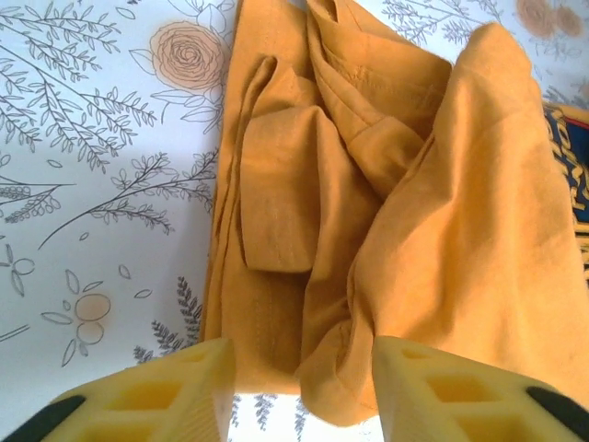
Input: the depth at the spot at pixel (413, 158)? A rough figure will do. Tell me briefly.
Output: Somewhere near 15 cm.
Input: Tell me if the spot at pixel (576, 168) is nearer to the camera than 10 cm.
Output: nope
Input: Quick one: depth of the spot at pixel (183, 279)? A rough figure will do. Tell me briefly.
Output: Looks like 16 cm.
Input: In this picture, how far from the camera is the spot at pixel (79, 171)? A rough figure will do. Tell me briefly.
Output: 15 cm from the camera.
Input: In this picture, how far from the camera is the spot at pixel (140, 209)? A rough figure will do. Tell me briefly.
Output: The camera is 16 cm from the spot at pixel (140, 209).
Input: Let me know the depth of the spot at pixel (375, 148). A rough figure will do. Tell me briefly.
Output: About 16 cm.
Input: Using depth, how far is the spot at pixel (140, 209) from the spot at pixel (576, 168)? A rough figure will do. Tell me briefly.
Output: Close to 27 cm.
